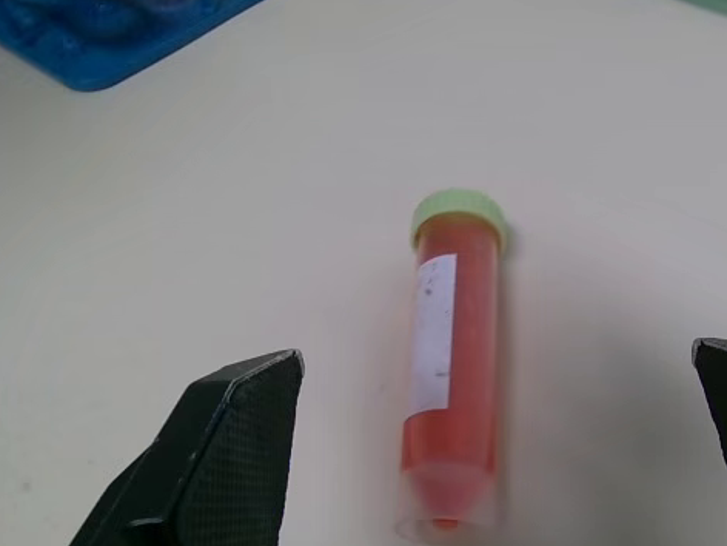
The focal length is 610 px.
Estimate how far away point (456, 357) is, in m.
0.167
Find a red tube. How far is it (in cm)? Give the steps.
Position in the image: (458, 344)
Endpoints: (411, 358), (496, 362)
Apparent span = sqrt((496 - 411)^2 + (362 - 358)^2) = 85 px
Real span ≈ 2.4 cm
Distance from the camera = focal length * real span / apparent span = 610 * 2.4 / 85 = 17.2 cm
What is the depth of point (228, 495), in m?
0.071
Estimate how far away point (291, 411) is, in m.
0.098
